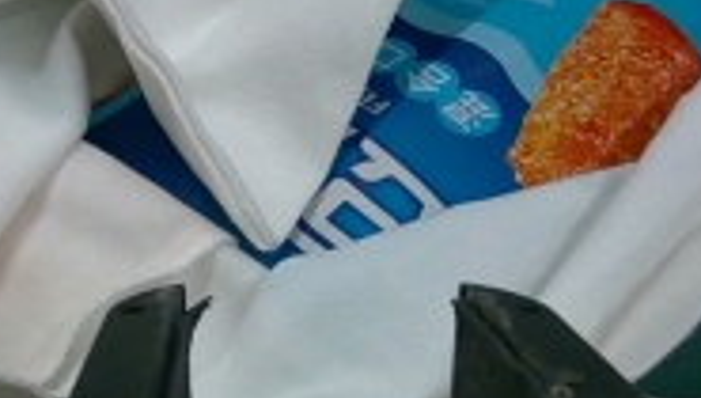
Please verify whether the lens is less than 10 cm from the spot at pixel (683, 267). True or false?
false
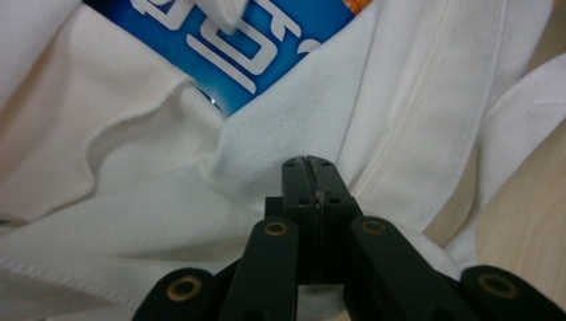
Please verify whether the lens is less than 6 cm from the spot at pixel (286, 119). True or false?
false
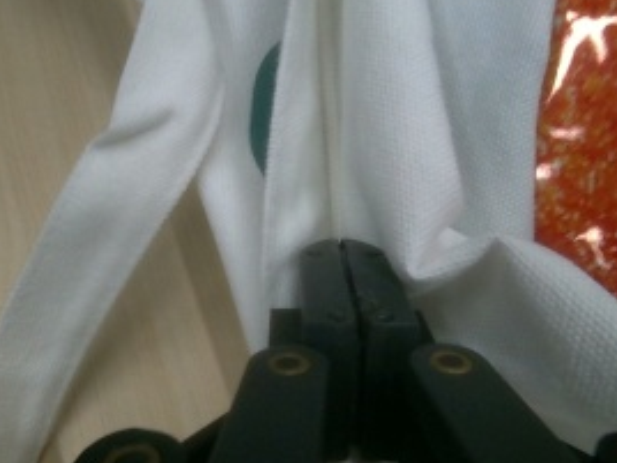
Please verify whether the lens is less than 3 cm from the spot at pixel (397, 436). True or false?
false
